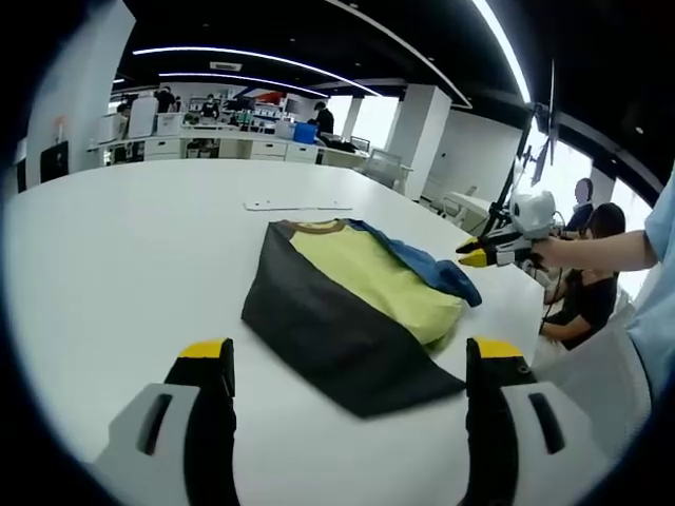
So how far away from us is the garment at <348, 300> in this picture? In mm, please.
254 millimetres

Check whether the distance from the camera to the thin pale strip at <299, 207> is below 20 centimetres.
No

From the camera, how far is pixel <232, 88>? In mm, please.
4529 millimetres

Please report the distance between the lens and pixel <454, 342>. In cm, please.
25.8 centimetres

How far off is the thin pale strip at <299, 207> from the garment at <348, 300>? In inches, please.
13.3 inches

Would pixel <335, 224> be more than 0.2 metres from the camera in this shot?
Yes

